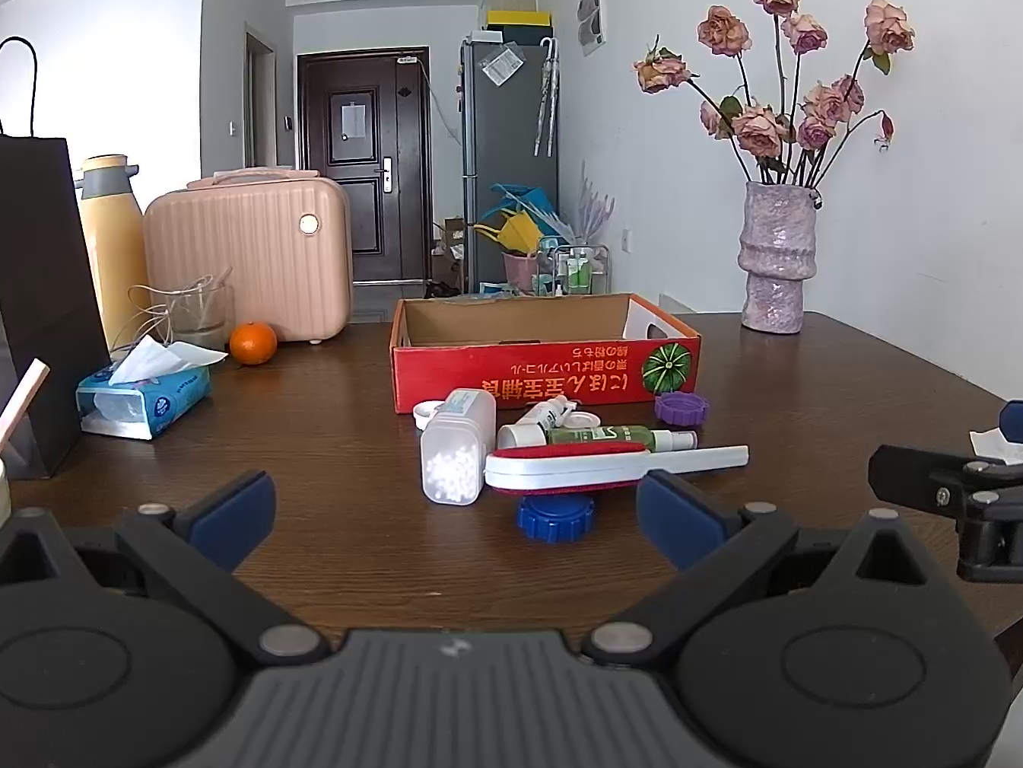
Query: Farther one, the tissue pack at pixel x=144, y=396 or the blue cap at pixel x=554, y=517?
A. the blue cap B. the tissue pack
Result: B
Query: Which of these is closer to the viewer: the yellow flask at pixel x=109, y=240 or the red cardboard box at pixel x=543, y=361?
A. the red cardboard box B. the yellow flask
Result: A
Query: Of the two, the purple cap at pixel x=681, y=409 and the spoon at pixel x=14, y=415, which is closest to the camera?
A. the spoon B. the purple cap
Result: A
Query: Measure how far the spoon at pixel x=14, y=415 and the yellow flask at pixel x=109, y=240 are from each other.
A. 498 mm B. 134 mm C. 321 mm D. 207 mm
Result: A
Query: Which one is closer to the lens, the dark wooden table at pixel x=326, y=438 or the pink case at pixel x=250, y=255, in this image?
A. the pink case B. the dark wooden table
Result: B
